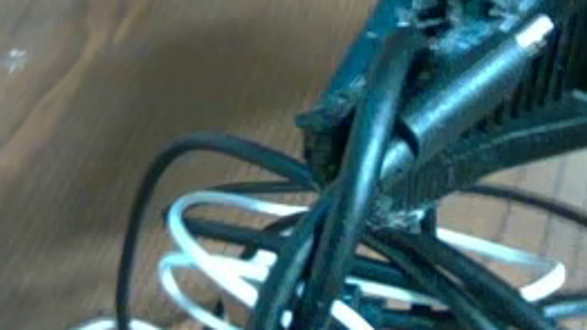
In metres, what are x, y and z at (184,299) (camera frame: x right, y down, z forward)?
(-0.047, 0.058, 0.319)

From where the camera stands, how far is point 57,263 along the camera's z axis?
330 mm

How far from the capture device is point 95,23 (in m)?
0.413

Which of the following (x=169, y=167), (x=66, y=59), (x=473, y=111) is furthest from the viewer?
(x=66, y=59)

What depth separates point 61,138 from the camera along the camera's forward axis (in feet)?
1.203

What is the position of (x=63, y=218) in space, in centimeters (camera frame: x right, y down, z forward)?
(-10.7, 2.5, 34.2)

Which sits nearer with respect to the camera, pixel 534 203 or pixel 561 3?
pixel 561 3

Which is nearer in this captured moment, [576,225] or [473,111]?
[473,111]

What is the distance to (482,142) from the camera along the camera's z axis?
4.89 inches

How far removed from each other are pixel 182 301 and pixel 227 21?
18.0 centimetres

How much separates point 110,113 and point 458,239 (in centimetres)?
18.8

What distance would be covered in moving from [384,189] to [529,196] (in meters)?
0.300

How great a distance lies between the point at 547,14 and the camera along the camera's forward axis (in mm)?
111

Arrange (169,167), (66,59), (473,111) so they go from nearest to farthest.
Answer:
(473,111), (169,167), (66,59)

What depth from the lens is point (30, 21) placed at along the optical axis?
40.6 centimetres

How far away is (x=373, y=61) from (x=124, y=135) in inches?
11.05

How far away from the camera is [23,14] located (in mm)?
409

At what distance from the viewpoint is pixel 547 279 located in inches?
13.95

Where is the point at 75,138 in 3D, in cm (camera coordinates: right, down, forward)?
(-11.0, -1.4, 36.8)

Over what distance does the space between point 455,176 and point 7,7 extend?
1.168 ft

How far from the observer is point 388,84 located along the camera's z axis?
0.340 ft

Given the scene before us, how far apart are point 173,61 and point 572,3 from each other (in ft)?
1.034
